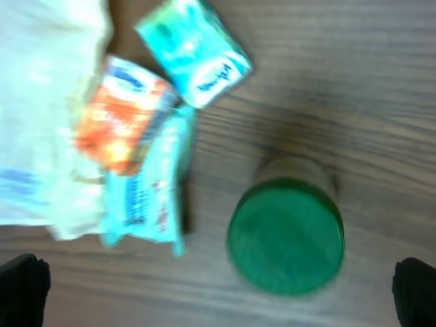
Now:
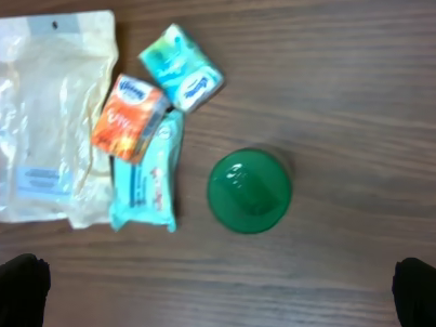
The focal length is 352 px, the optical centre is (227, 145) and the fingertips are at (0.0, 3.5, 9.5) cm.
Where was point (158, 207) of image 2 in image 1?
[162, 228]
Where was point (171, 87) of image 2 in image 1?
[181, 75]
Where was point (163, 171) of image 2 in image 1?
[169, 184]
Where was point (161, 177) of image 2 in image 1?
[166, 191]
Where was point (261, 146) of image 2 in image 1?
[299, 165]
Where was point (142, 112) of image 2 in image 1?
[140, 111]
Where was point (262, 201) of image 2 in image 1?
[302, 255]
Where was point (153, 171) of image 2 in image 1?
[155, 184]
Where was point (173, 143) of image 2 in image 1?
[182, 148]
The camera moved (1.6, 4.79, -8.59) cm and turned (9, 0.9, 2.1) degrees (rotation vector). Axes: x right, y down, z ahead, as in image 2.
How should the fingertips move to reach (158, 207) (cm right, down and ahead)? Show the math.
Match in image 1: (162, 228)
Lens distortion: small
Without the rotation = (162, 228) rotated by (-9, -0.9, -2.1) degrees = (157, 292)
Parallax in y = 292 - 207 = 85 px
Pixels from centre = 292 - 145 = 147 px
Depth = (focal length × move down - pixels from centre × move ahead) / parallax = (352 × 4.79 - 147 × (-8.59)) / 85 = (1686.08 - (-1262.73)) / 85 = 2948.81 / 85 = 34.7 cm
Right of the camera = (x - centre x) × depth / focal length = (158 - 227) × 34.7 / 352 = -6.8 cm
Down from the camera = (y - centre y) × depth / focal length = (207 - 145) × 34.7 / 352 = 6.1 cm
From the fingertips = (right, down, depth) - fingertips = (-6.8, 6.1, 34.7) - (0.0, 3.5, 9.5) = (-6.8, 2.6, 25.2) cm
Is that point where the fingertips would close? no
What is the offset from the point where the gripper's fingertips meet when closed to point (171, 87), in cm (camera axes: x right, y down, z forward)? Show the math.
Match in image 1: (181, 75)
Lens distortion: small
Without the rotation = (181, 75) rotated by (-9, -0.9, -2.1) degrees = (175, 133)
Parallax in y = 133 - 87 = 46 px
Pixels from centre = 133 - 145 = -12 px
Depth = (focal length × move down - pixels from centre × move ahead) / parallax = (352 × 4.79 - (-12) × (-8.59)) / 46 = (1686.08 - 103.08) / 46 = 1583 / 46 = 34.4 cm
Right of the camera = (x - centre x) × depth / focal length = (171 - 227) × 34.4 / 352 = -5.5 cm
Down from the camera = (y - centre y) × depth / focal length = (87 - 145) × 34.4 / 352 = -5.7 cm
From the fingertips = (right, down, depth) - fingertips = (-5.5, -5.7, 34.4) - (0.0, 3.5, 9.5) = (-5.5, -9.2, 24.9) cm
Is that point where the fingertips would close? no
